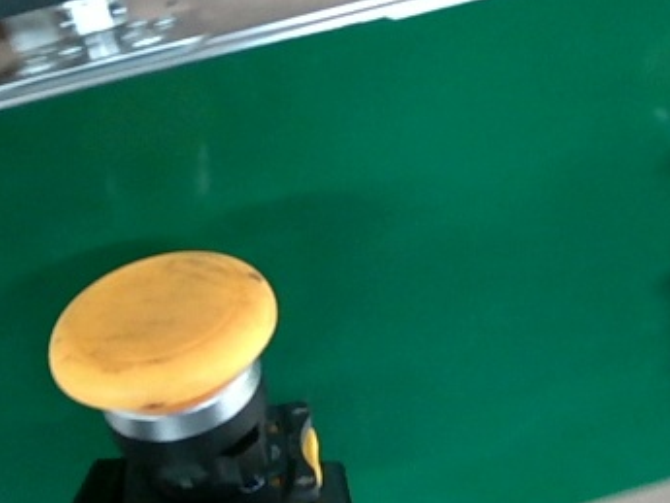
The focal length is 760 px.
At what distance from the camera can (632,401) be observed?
0.694 ft

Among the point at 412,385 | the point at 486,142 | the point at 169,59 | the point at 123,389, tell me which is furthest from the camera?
the point at 412,385

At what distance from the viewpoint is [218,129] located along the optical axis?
159 millimetres

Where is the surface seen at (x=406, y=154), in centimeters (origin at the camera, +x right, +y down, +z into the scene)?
(1.6, -2.2, 17.1)

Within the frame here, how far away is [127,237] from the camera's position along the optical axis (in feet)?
0.540

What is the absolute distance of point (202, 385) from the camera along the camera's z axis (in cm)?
12.4

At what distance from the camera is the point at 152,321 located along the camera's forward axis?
0.430ft

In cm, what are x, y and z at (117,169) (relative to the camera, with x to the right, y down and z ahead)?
(-4.7, -1.8, 15.8)

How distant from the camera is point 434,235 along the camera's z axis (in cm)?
18.1

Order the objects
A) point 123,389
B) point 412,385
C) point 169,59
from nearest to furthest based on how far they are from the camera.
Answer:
point 123,389
point 169,59
point 412,385

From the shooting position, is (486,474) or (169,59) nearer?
(169,59)

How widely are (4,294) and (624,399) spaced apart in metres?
0.161

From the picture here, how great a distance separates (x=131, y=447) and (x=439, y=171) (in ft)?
0.296

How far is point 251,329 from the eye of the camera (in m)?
0.130

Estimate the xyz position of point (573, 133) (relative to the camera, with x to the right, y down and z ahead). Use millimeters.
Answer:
(55, -27, 178)

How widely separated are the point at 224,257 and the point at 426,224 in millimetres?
56

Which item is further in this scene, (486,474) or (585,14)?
(486,474)

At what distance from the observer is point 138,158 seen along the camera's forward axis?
6.22 inches

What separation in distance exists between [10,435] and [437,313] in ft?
0.356

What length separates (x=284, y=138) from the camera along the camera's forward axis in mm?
163

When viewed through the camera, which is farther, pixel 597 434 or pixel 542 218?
pixel 597 434

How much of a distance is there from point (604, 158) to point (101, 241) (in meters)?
0.118
